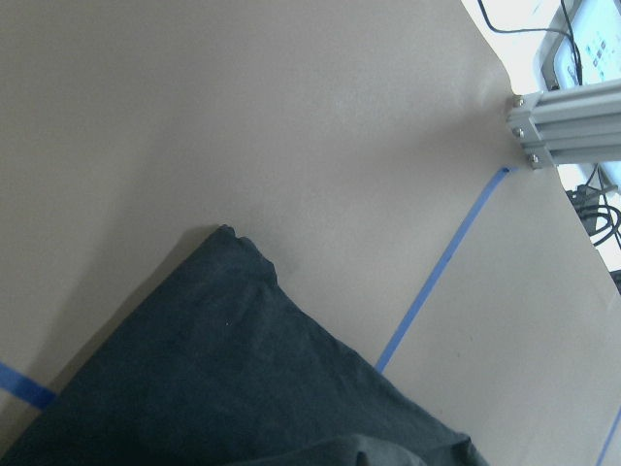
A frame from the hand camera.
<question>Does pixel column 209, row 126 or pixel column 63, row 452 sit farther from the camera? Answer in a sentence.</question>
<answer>Ranking pixel column 209, row 126 and pixel column 63, row 452 by depth, the farther comes out as pixel column 209, row 126.</answer>
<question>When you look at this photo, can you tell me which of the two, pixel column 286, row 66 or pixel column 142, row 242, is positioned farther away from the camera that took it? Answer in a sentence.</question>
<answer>When pixel column 286, row 66 and pixel column 142, row 242 are compared by camera distance, the farther is pixel column 286, row 66.</answer>
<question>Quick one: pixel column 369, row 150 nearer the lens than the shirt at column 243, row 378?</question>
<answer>No</answer>
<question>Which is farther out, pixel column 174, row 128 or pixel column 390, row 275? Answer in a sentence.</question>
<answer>Out of pixel column 174, row 128 and pixel column 390, row 275, the one further from the camera is pixel column 390, row 275.</answer>
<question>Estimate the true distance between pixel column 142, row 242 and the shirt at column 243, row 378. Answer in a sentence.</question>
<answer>Measured in 3D, the distance from pixel column 142, row 242 to the shirt at column 243, row 378 is 9.7cm.</answer>
